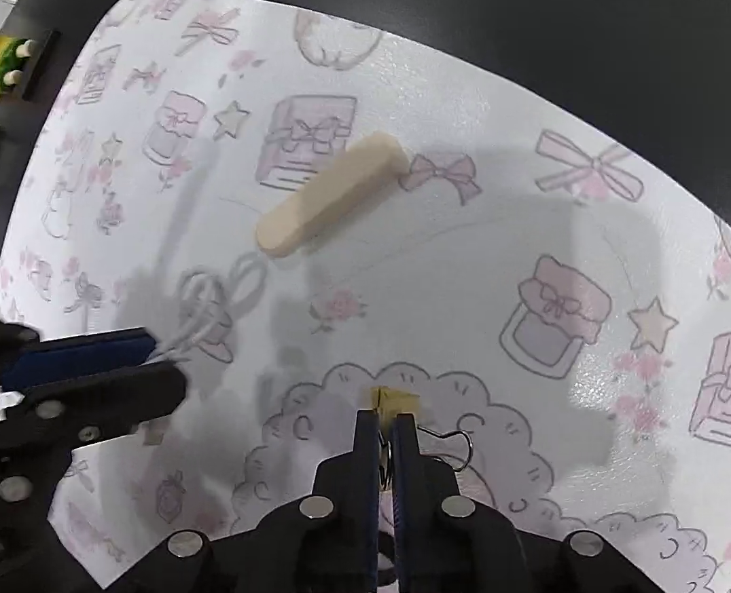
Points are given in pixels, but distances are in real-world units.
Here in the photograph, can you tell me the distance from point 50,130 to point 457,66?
279 millimetres

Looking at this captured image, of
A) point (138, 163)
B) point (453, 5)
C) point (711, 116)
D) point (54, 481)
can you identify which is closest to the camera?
point (54, 481)

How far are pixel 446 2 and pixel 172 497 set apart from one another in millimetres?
261

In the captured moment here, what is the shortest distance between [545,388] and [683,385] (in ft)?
0.173

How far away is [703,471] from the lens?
106mm

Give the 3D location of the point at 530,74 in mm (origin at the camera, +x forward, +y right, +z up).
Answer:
(129, 59, 82)

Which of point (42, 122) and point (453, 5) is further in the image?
point (42, 122)

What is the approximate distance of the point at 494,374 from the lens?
0.133 meters

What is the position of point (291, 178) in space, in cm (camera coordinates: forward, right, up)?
(15.7, -2.9, 4.6)

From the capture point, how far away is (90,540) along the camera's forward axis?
8.31 inches

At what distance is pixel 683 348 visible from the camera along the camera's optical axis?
0.367 ft

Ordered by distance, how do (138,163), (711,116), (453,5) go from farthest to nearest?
(138,163)
(453,5)
(711,116)

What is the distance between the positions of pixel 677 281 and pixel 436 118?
10.2 centimetres

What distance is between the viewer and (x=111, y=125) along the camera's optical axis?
0.196 m

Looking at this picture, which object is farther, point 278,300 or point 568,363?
point 278,300

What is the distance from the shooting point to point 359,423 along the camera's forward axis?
111mm

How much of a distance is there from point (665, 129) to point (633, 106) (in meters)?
0.014

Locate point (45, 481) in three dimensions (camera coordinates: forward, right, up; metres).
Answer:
(0.067, -0.073, -0.040)

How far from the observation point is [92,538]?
0.689 feet

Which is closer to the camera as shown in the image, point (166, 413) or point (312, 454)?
point (166, 413)

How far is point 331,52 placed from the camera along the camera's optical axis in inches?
6.01

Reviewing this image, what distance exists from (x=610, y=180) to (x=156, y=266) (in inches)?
7.53

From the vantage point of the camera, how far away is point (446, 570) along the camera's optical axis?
0.063 metres
